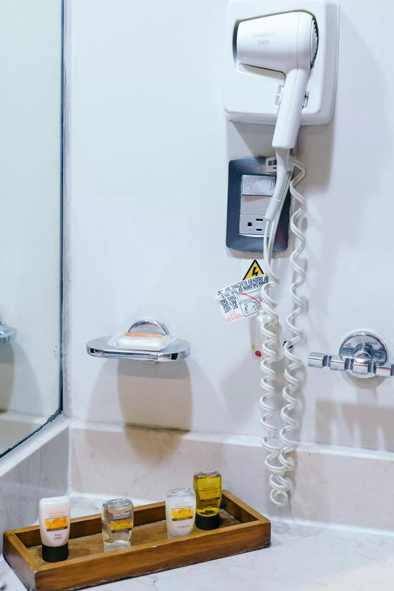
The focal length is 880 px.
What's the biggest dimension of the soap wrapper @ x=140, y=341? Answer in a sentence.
In the real world, the longest dimension of the soap wrapper @ x=140, y=341 is about 7.8 cm.

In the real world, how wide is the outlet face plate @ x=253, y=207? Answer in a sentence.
The real width of the outlet face plate @ x=253, y=207 is roughly 8.2 cm.

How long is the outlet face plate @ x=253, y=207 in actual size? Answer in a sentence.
The object referred to as the outlet face plate @ x=253, y=207 is roughly 12.2 cm long.

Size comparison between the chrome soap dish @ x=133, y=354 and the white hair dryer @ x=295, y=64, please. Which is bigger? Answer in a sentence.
When the chrome soap dish @ x=133, y=354 is compared to the white hair dryer @ x=295, y=64, the one with the greater longest dimension is the white hair dryer.

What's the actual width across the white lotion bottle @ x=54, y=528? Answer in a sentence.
The real width of the white lotion bottle @ x=54, y=528 is roughly 3.4 cm.

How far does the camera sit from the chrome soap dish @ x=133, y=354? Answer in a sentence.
The chrome soap dish @ x=133, y=354 sits 110.2 cm from the camera.

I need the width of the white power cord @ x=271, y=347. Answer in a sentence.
The white power cord @ x=271, y=347 is approximately 3.6 cm in width.

